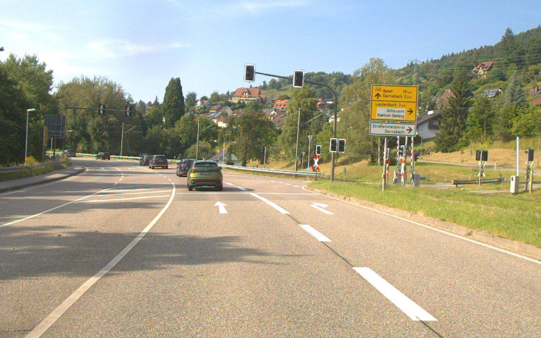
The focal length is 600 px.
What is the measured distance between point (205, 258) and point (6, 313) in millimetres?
3825

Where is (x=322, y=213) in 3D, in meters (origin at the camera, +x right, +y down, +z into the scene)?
(1.51, 1.24, 17.72)

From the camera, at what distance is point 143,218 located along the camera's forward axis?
15553mm

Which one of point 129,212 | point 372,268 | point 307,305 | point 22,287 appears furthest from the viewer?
point 129,212

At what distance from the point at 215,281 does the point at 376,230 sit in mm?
6779

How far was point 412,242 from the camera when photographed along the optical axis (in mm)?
11620

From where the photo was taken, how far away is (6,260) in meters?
8.89

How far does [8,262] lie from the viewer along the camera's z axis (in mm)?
8543

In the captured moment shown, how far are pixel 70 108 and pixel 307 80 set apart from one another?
31.5 meters

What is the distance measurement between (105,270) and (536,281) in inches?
227

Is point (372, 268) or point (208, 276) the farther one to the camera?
point (372, 268)

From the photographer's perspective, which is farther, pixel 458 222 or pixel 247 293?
pixel 458 222

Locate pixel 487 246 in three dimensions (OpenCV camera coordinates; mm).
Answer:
(4002, 1358, 11240)

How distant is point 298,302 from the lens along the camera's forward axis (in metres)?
6.47

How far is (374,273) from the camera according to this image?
330 inches

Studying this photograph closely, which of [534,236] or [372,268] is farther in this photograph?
[534,236]

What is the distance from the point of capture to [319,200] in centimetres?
2275

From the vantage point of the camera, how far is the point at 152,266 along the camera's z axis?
8.60 m

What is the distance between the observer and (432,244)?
11.4m

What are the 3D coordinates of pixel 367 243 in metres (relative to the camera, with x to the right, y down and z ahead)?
(1.82, 1.33, 11.38)

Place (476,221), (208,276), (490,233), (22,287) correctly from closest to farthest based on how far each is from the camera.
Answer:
(22,287) < (208,276) < (490,233) < (476,221)

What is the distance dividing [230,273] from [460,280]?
9.91 feet

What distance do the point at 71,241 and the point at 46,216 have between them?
17.6 ft
